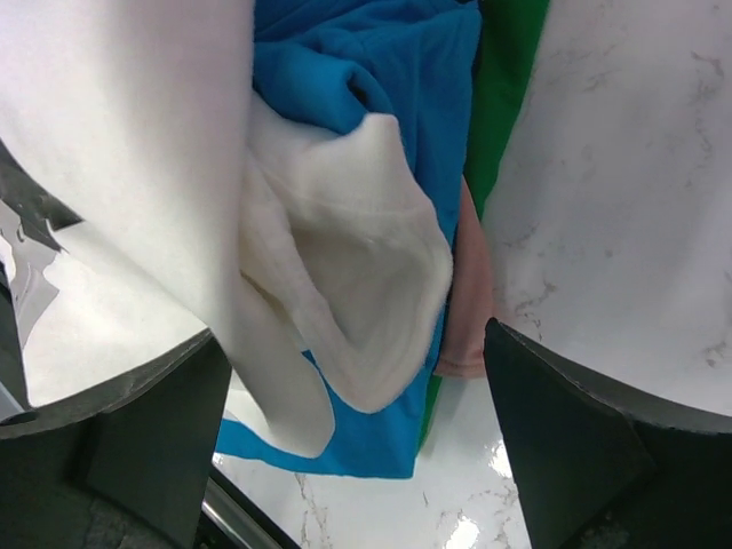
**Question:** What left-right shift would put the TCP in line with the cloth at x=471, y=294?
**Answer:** Right by 2.1in

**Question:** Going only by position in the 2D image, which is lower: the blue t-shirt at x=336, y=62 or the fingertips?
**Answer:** The fingertips

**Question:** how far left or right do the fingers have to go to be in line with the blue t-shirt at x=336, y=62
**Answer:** Left by 0.2in

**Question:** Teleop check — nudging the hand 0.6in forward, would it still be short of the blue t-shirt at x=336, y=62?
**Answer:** Yes

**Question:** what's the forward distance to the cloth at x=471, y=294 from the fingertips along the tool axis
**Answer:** About 1.9in

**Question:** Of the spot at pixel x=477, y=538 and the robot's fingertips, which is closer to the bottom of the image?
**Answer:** The spot at pixel x=477, y=538

